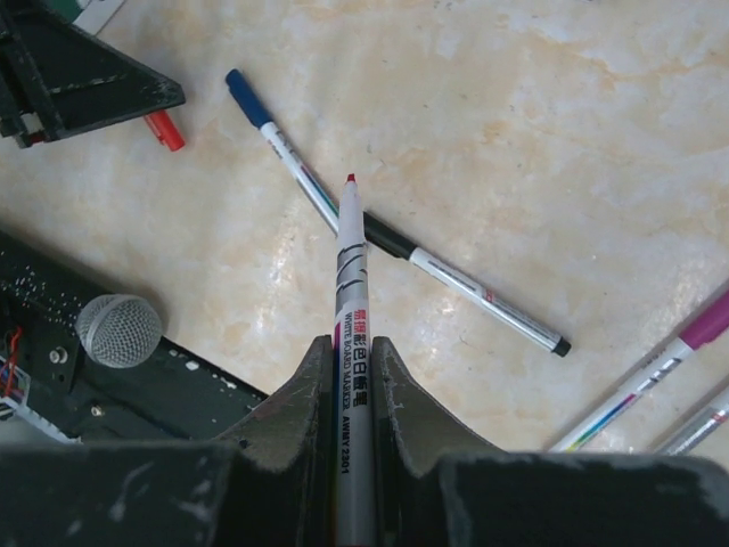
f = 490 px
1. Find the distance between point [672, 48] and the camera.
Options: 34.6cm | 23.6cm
23.6cm
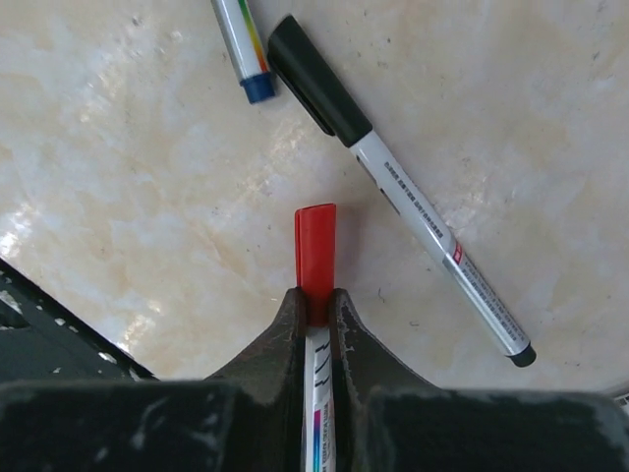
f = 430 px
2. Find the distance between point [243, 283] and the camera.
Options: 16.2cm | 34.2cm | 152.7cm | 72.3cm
16.2cm
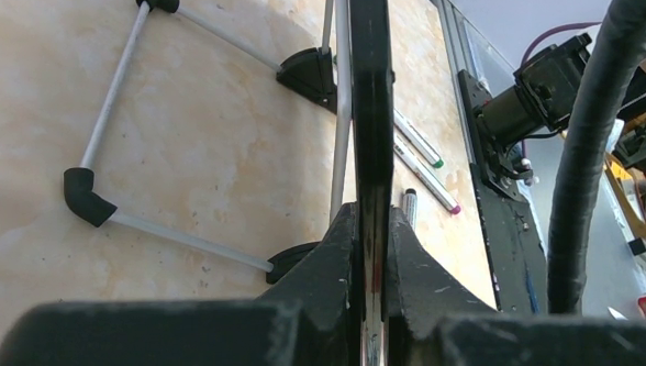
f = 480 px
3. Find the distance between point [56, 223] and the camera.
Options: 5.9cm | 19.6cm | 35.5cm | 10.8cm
19.6cm
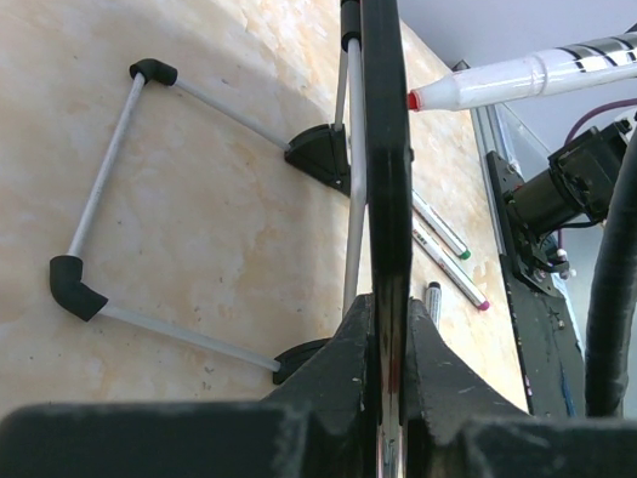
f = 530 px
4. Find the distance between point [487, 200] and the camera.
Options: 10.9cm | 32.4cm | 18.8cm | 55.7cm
55.7cm
